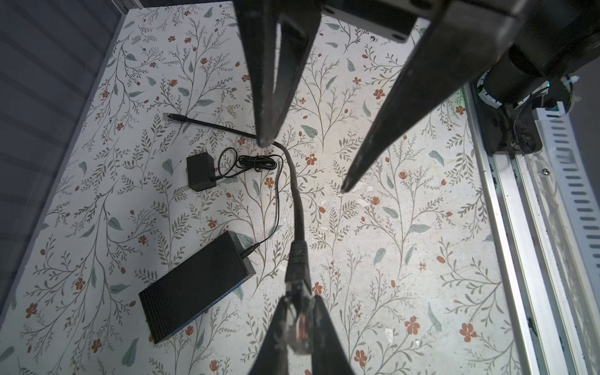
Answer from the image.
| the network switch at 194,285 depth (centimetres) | 28 |
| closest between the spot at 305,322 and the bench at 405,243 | spot at 305,322 |
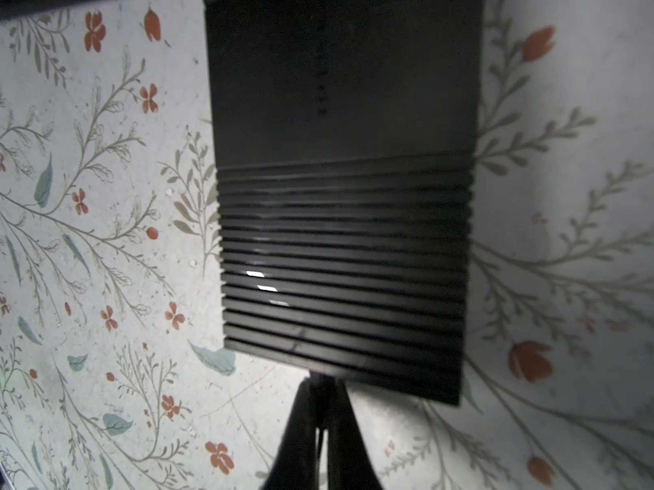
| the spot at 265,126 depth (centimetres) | 7 |
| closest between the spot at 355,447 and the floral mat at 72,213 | spot at 355,447 |
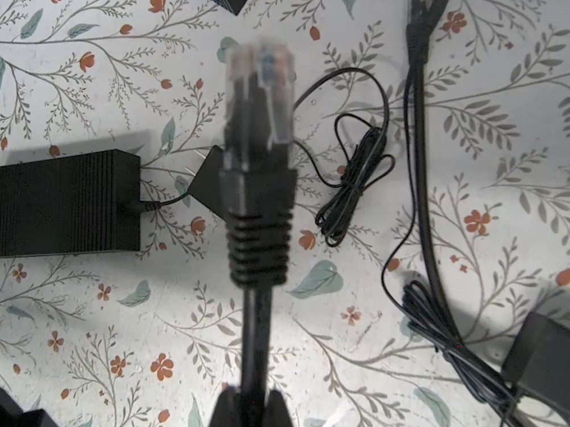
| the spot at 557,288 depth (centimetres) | 22 |
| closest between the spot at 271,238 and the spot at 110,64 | spot at 271,238 |
